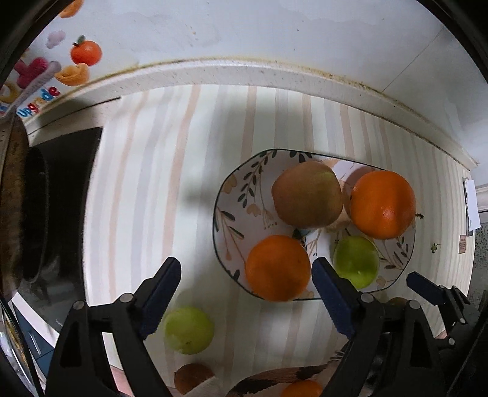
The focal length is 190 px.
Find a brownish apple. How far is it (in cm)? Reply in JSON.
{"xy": [306, 194], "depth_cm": 15.2}
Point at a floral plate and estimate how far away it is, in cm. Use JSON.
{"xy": [231, 195], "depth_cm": 19.3}
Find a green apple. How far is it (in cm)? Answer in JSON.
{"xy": [355, 261], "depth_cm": 15.5}
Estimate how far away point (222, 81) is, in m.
0.226
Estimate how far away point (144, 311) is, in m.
0.064
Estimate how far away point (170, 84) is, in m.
0.223
